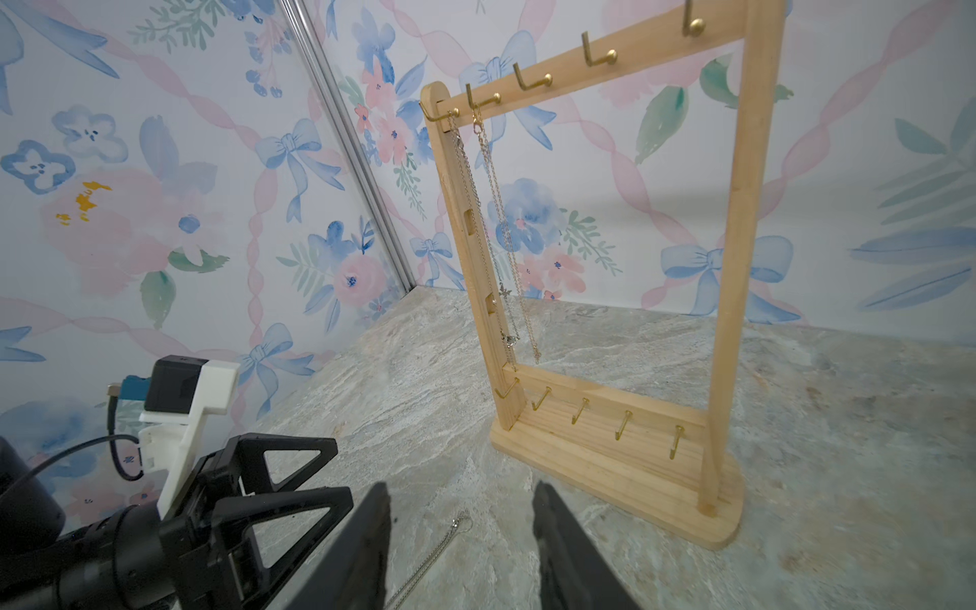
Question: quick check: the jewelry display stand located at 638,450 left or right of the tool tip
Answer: right

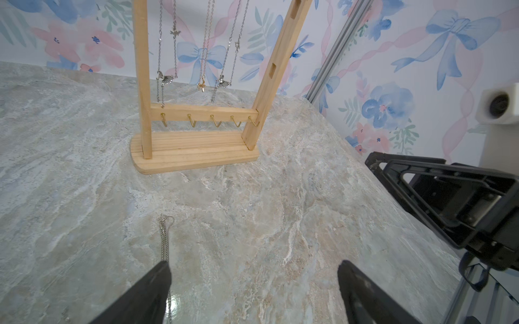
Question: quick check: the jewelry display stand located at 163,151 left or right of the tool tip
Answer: left

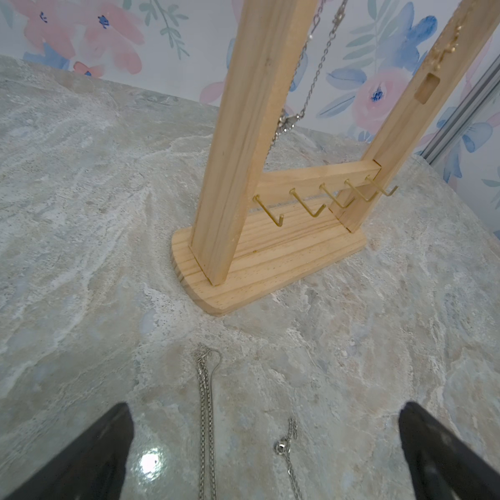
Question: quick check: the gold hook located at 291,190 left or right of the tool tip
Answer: right

